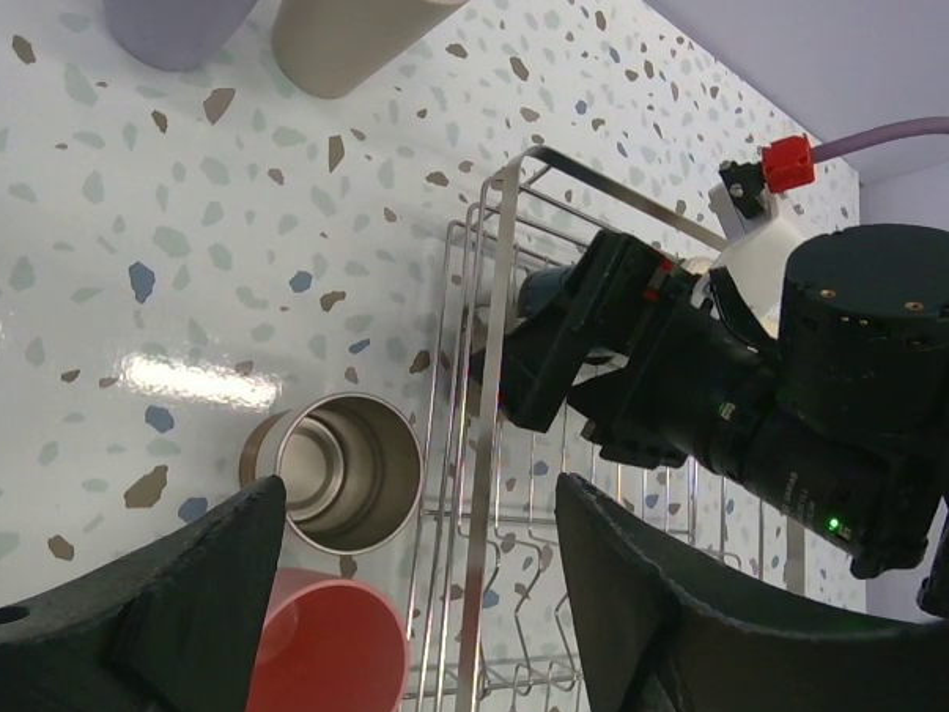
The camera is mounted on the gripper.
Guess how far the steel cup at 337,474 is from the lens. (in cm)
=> 37.4 cm
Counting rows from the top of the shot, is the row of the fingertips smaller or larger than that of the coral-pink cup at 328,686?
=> Smaller
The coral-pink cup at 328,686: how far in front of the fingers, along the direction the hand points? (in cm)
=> 0.6 cm
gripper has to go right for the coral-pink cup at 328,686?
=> No
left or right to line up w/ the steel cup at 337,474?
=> Left
